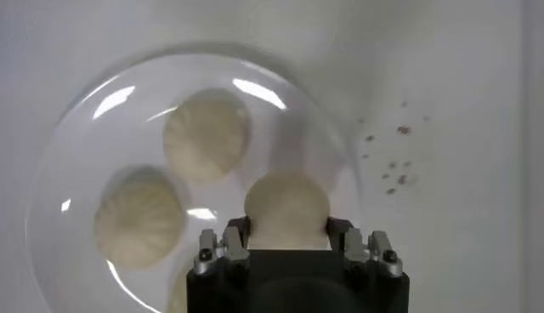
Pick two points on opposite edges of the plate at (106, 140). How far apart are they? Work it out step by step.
True size ≈ 35.8 cm
Edge pixels: (27, 242), (320, 111)
Size in pixels = √((320 - 27)² + (242 - 111)²) = 321 px
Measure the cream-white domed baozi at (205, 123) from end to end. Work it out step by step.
True size ≈ 10.5 cm
Edge pixels: (205, 90), (205, 181)
Size in pixels = 181 - 90 = 91 px
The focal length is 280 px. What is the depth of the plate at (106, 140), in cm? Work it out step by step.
Distance = focal length · true size / size in pixels = 280 · 35.8 / 321 = 31.2 cm
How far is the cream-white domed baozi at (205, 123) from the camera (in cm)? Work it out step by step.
Distance = focal length · true size / size in pixels = 280 · 10.5 / 91 = 32.3 cm
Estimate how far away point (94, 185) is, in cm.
30.8
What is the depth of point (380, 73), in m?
0.36
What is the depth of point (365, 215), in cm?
35.7
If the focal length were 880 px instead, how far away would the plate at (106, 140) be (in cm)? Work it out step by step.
Distance = focal length · true size / size in pixels = 880 · 35.8 / 321 = 98.1 cm
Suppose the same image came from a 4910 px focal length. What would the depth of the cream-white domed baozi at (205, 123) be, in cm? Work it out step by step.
Distance = focal length · true size / size in pixels = 4910 · 10.5 / 91 = 566.5 cm
